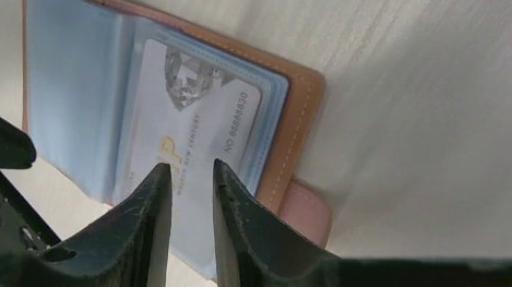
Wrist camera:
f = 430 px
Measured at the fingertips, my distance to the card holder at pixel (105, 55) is 7 cm.
